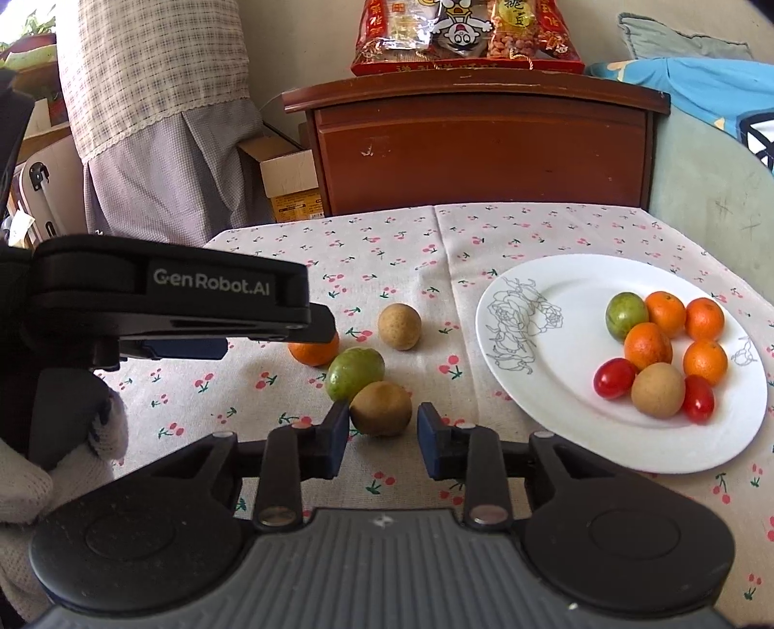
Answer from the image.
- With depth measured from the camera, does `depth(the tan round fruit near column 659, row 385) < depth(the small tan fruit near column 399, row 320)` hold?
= yes
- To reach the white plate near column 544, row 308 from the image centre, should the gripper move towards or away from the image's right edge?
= towards
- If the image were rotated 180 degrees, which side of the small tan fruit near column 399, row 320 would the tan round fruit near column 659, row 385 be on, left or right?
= left
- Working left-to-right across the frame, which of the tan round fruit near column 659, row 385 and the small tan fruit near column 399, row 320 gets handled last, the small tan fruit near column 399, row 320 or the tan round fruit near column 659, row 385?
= the tan round fruit
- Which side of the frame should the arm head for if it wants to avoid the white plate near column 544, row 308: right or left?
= left
